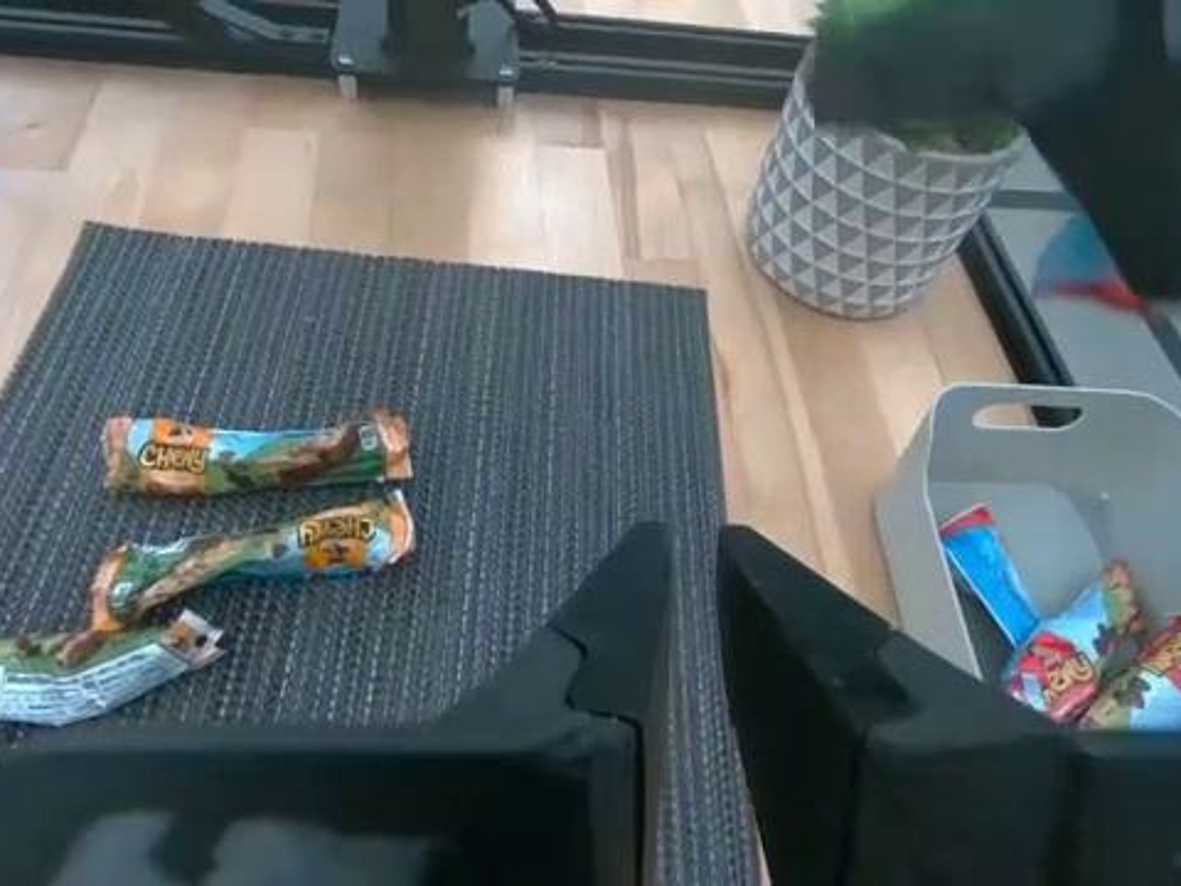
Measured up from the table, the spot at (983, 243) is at 1.9 centimetres.
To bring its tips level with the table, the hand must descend 25.3 centimetres.
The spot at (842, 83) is 25.1 centimetres above the table.
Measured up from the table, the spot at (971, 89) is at 26.7 centimetres.
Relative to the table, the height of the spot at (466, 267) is 0.0 centimetres.
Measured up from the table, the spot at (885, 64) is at 26.1 centimetres.
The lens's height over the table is 35.2 centimetres.
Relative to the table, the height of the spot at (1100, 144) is 23.8 centimetres.
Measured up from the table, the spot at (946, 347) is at 0.0 centimetres.
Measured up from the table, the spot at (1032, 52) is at 27.7 centimetres.
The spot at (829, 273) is 3.4 centimetres above the table.
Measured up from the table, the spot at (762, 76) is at 1.8 centimetres.
